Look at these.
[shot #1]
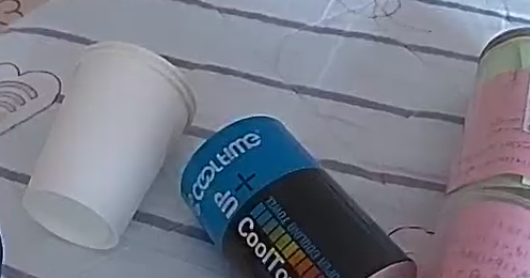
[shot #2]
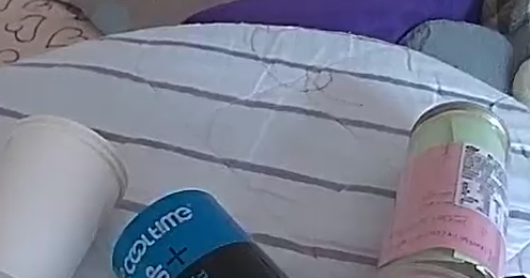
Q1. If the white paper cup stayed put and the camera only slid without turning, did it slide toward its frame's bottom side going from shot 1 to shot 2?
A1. no

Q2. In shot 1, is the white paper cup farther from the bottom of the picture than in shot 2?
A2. yes

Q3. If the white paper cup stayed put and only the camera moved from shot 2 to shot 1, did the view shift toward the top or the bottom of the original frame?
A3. the bottom

